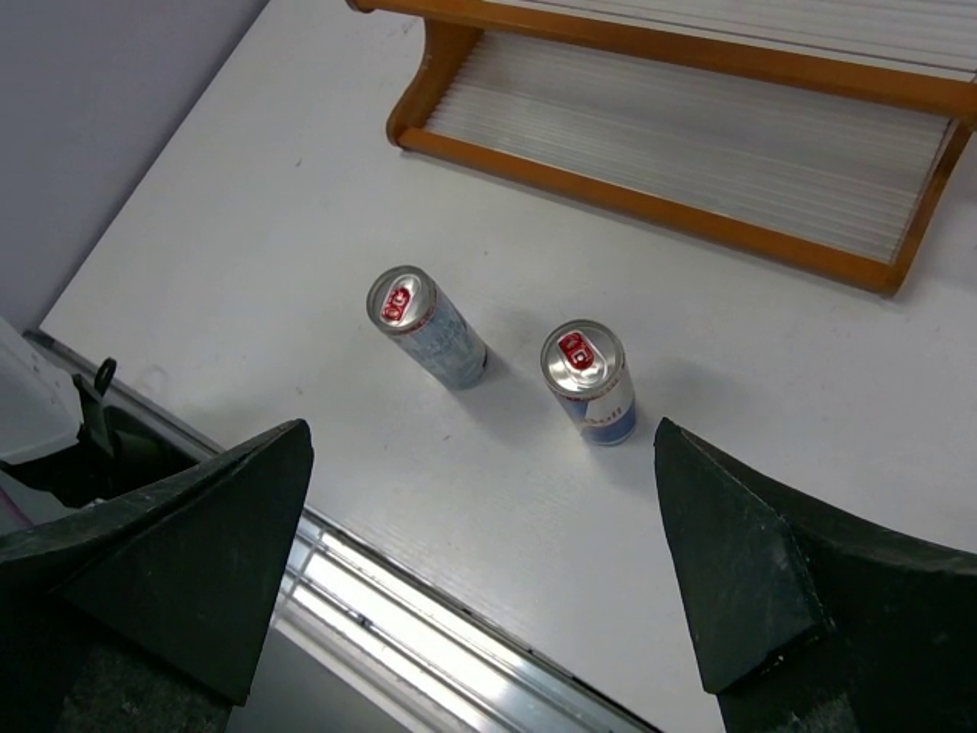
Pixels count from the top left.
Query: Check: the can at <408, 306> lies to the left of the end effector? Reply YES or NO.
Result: YES.
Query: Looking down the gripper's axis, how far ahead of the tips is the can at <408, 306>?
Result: Approx. 21.6 cm.
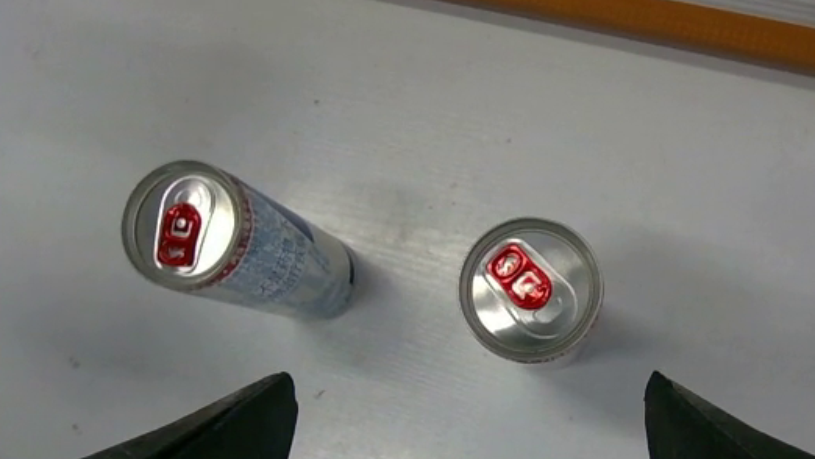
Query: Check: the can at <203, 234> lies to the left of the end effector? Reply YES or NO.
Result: YES.
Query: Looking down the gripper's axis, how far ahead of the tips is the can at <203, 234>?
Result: Approx. 9.3 cm.
